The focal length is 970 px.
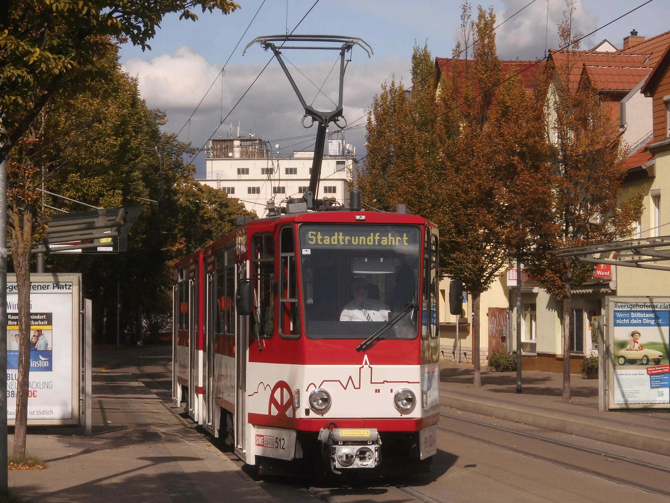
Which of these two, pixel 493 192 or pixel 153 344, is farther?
pixel 153 344

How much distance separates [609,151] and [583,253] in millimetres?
5952

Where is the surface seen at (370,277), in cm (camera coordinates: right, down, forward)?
(42, 30, 1134)

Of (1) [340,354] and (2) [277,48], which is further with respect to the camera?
(2) [277,48]

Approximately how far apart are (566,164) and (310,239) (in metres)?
13.8

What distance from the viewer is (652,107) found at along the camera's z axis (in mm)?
31928

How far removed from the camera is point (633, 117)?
3310 cm

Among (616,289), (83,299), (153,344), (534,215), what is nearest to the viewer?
(83,299)

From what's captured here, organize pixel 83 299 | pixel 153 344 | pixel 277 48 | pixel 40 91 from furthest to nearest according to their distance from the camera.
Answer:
pixel 153 344
pixel 277 48
pixel 83 299
pixel 40 91

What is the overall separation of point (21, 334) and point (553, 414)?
11.0 m

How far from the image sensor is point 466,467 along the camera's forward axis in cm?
1309

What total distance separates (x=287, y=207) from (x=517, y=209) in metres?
12.1

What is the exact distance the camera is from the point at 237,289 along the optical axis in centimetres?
1180

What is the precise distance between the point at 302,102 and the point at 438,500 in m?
10.6

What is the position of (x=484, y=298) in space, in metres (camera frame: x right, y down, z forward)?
(7.20, 2.27, 46.59)

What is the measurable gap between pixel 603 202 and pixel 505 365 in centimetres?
1764

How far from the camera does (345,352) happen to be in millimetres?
11085

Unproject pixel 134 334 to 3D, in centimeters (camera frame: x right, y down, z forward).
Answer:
(-1439, 595, 6944)

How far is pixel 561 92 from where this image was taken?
78.3 feet

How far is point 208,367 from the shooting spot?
16275mm

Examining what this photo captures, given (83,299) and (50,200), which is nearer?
(83,299)

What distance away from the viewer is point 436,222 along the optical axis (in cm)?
3055

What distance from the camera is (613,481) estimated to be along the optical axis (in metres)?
11.9
